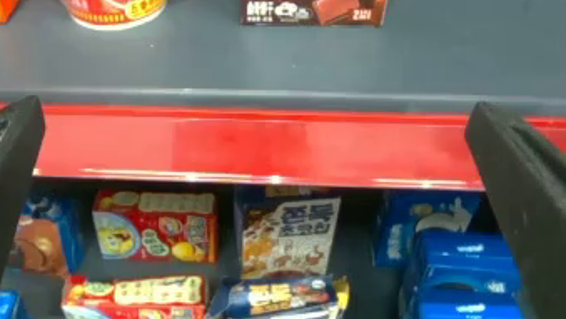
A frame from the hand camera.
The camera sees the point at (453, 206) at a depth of 63 centimetres.
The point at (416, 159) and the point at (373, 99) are 4 centimetres apart.
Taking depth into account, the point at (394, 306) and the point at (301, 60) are 42 centimetres apart.
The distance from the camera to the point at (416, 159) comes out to 31 centimetres.
